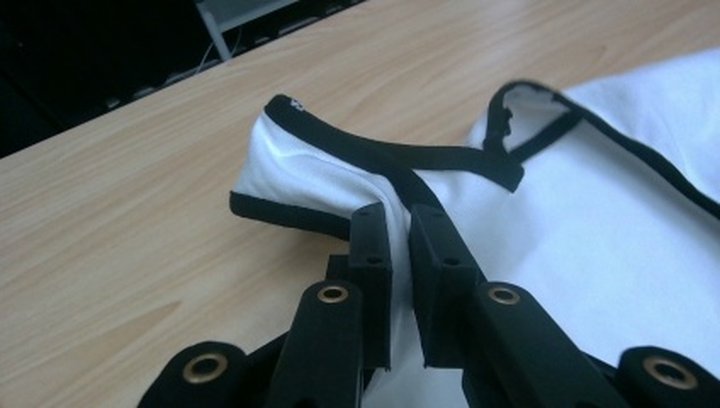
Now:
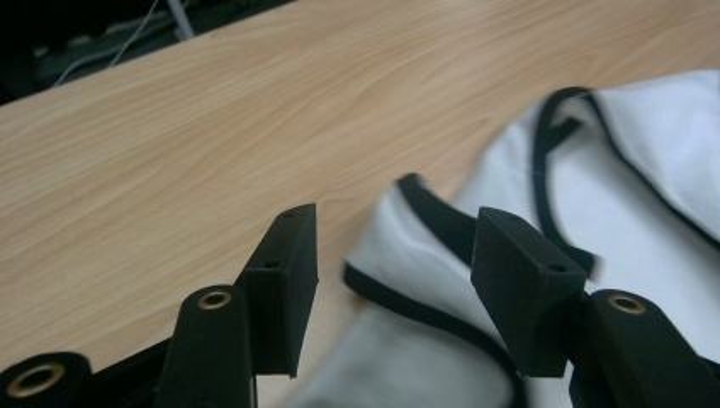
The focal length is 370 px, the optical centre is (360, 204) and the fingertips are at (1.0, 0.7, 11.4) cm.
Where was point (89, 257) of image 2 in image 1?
[98, 263]
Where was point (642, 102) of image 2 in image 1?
[648, 85]
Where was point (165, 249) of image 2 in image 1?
[164, 254]
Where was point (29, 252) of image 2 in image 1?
[51, 260]
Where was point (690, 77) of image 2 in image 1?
[703, 56]
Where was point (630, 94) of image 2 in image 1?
[634, 78]
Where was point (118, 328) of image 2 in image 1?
[113, 328]
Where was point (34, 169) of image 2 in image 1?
[65, 189]
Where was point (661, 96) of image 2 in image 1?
[668, 77]
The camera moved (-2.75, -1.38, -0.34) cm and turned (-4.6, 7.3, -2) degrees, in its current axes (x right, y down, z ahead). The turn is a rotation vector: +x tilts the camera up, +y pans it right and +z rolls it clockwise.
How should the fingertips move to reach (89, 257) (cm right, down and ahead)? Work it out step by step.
In image 1: (98, 263)
Lens distortion: small
Without the rotation = (98, 263) rotated by (4.6, -7.3, 2) degrees = (21, 227)
Parallax in x = 21 − 89 = -68 px
Pixels from centre = 21 − 360 = -339 px
Depth = (focal length × move right − pixels from centre × move ahead) / parallax = (370 × (-2.75) − (-339) × (-0.34)) / (-68) = (-1017.5 − 115.26) / (-68) = -1132.76 / (-68) = 16.7 cm
Right of the camera = (x − centre x) × depth / focal length = (89 − 360) × 16.7 / 370 = -12.2 cm
Down from the camera = (y − centre y) × depth / focal length = (257 − 204) × 16.7 / 370 = 2.4 cm
From the fingertips = (right, down, depth) − fingertips = (-12.2, 2.4, 16.7) − (1.0, 0.7, 11.4) = (-13.2, 1.7, 5.3) cm
Between the fingers? no
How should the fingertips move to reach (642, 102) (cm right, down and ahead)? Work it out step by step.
In image 1: (648, 85)
Lens distortion: small
Without the rotation = (648, 85) rotated by (4.6, -7.3, 2) degrees = (589, 72)
Parallax in x = 589 − 642 = -53 px
Pixels from centre = 589 − 360 = 229 px
Depth = (focal length × move right − pixels from centre × move ahead) / parallax = (370 × (-2.75) − 229 × (-0.34)) / (-53) = (-1017.5 − (-77.86)) / (-53) = -939.64 / (-53) = 17.7 cm
Right of the camera ≈ 13.7 cm
Down from the camera ≈ -4.9 cm
From the fingertips = (right, down, depth) − fingertips = (13.7, -4.9, 17.7) − (1.0, 0.7, 11.4) = (12.7, -5.6, 6.3) cm
Between the fingers? no
